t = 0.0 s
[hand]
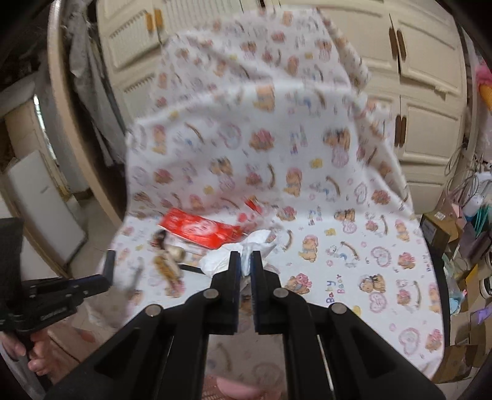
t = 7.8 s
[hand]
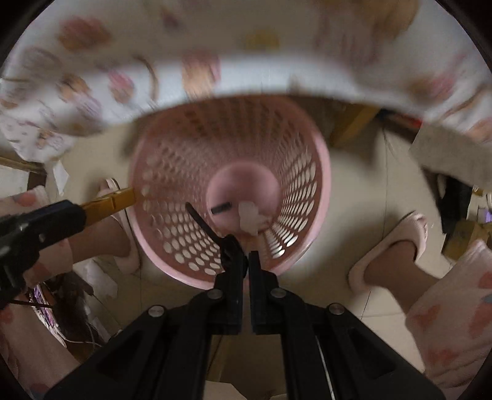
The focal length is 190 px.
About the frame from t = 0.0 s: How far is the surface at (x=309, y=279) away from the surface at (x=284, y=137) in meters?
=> approximately 0.182 metres
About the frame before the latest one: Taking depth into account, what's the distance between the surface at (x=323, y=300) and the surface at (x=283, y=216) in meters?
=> approximately 0.156 metres
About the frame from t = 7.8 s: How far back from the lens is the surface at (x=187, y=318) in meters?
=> approximately 0.062 metres
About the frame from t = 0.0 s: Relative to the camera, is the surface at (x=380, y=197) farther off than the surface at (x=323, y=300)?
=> yes
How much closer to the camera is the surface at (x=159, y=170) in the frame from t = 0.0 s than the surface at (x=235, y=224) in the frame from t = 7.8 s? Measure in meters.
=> 0.125 metres
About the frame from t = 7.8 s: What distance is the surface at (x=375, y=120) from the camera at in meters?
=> approximately 0.369 metres
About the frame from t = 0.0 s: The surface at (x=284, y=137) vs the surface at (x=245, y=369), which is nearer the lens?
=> the surface at (x=245, y=369)
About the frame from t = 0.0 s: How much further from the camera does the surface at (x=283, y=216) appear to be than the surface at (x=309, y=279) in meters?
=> approximately 0.094 metres
